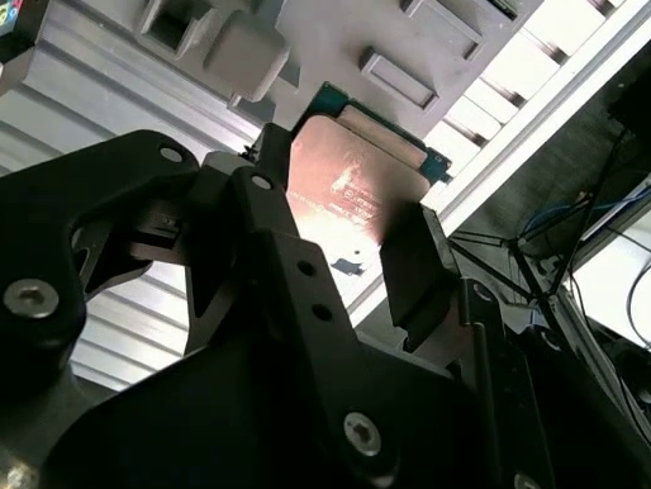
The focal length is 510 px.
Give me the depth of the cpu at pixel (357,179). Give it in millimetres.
144 mm
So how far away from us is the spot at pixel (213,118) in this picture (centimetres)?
37.6 cm
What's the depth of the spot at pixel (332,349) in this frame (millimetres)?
73 mm
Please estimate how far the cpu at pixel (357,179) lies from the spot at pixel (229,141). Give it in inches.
10.4 in
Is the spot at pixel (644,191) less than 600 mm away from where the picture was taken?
no
